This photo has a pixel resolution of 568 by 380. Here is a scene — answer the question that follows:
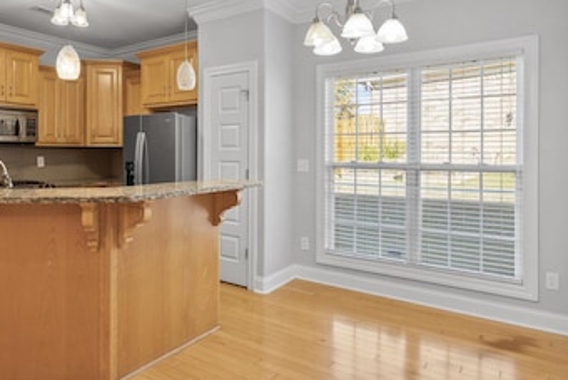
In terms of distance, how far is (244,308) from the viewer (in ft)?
12.0

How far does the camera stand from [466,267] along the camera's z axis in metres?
3.79

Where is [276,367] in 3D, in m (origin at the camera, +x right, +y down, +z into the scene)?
(-0.07, 1.05, 2.70)

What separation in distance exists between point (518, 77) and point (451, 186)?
0.96 metres

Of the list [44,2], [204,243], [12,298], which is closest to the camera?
[12,298]

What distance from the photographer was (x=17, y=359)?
2.15 metres

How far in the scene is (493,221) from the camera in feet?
12.1

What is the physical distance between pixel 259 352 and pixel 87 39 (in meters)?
4.40

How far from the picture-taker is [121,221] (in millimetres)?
2199

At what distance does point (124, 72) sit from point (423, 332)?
4.26m

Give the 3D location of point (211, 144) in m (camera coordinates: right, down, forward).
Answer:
(-0.77, -0.47, 4.28)

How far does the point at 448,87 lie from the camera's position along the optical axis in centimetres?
372

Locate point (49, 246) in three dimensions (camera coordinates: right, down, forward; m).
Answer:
(-1.25, 0.30, 2.13)

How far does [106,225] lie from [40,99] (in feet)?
10.6

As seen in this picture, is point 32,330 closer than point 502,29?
Yes

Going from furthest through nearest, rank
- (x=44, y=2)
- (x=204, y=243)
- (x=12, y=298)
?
(x=44, y=2)
(x=204, y=243)
(x=12, y=298)

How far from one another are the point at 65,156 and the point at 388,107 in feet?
13.1

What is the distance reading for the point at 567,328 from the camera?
3.49 meters

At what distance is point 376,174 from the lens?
409cm

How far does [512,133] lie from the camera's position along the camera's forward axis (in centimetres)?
356

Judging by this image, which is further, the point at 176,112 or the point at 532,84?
the point at 176,112

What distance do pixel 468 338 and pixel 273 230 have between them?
176 cm

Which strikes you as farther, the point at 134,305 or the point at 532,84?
the point at 532,84
